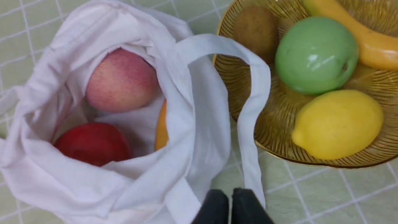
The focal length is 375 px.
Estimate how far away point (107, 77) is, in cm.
37.3
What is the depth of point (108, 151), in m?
0.347
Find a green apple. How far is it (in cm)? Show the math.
Pixel: (315, 54)
Edge pixels: (287, 85), (345, 27)
Apparent span = sqrt((345 - 287)**2 + (85 - 27)**2) = 82 px
Real span ~ 7.8 cm
Depth = focal length * real span / apparent span = 375 * 7.8 / 82 = 35.7 cm
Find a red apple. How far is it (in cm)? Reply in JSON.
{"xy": [93, 143], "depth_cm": 34.6}
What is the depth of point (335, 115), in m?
0.341
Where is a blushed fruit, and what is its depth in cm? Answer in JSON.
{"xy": [121, 79], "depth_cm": 37.4}
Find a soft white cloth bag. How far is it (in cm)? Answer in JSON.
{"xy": [119, 193], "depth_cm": 28.3}
